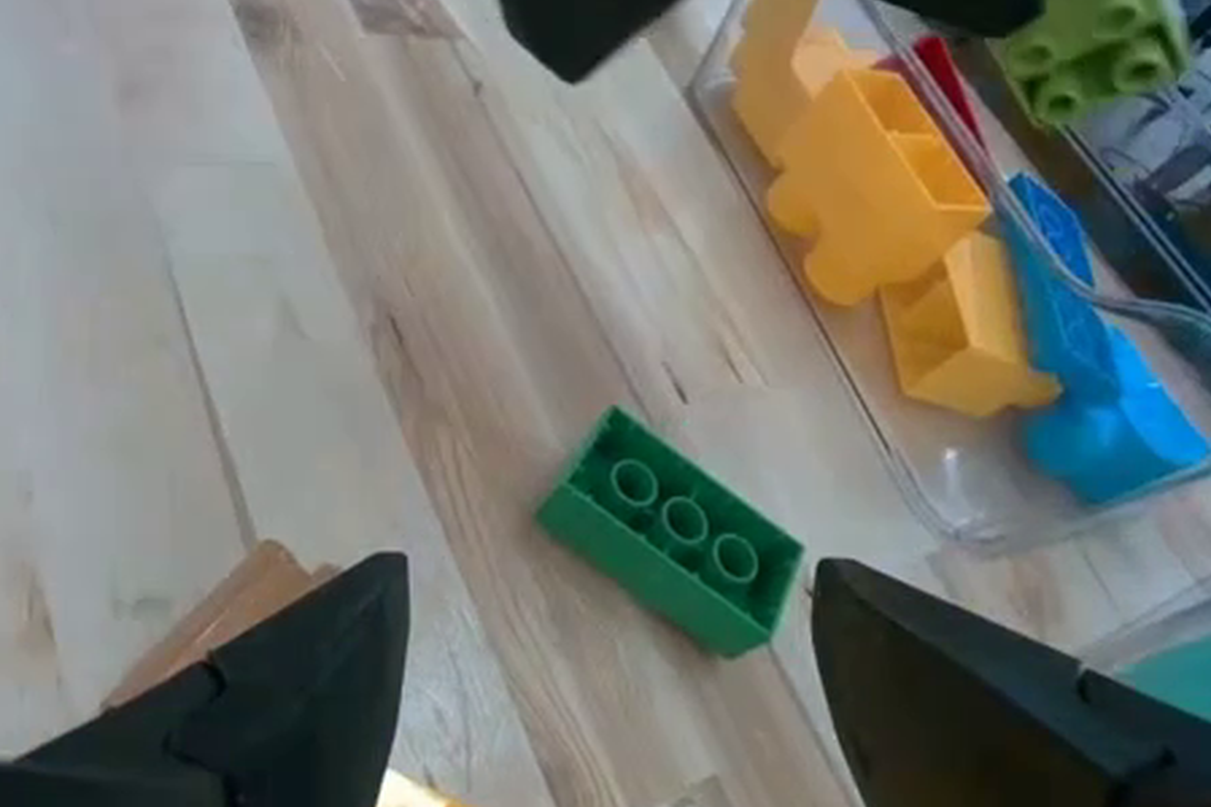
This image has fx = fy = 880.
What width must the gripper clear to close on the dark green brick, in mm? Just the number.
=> 37
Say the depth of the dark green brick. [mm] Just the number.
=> 214
